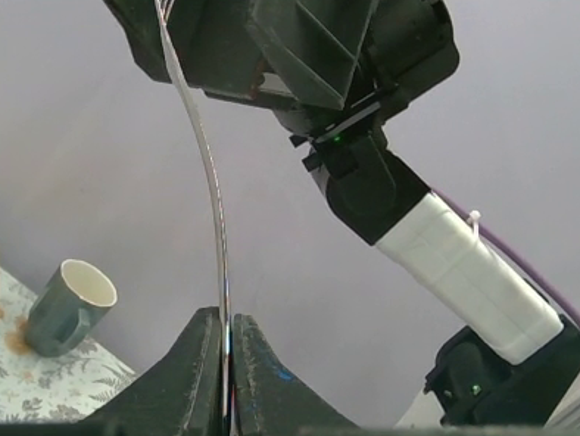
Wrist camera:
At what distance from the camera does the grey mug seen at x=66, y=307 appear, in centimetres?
66.6 centimetres.
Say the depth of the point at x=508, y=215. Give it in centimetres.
77.0 centimetres.
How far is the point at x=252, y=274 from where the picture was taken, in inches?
32.8 inches.
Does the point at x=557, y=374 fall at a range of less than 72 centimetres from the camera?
Yep.
